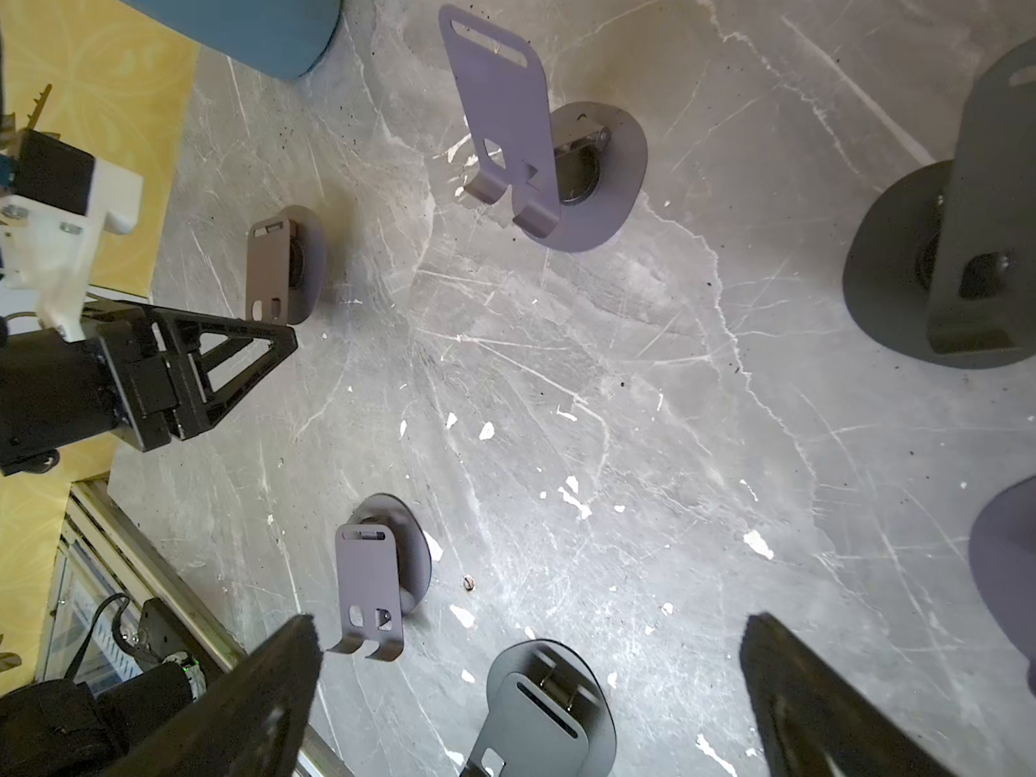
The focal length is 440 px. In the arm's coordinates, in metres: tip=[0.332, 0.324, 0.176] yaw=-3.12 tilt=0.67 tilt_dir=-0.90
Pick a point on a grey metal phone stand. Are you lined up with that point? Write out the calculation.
Grey metal phone stand: pixel (575, 152)
Where the gripper would land if lowered vertically: (655, 505)
Gap right in the image ≈ -0.036 m
Gap up in the image ≈ 0.185 m
Image right, in the arm's axes = (cos(yaw), sin(yaw)) = (cos(-3.12), sin(-3.12)) = (-1.000, -0.022)
Image up, in the arm's axes = (-sin(yaw), cos(yaw)) = (0.022, -1.000)
Move = gap right × image right + gap up × image up = -0.036 × (-1.000, -0.022) + 0.185 × (0.022, -1.000) = (0.040, -0.184) m
New position = tip + move = (0.332, 0.324) + (0.040, -0.184) = (0.372, 0.140) m
Length of the move = √(0.040² + (-0.184)²) = 0.188 m
Lined up (within 0.02 m)? 0.188 ≥ 0.02, so no
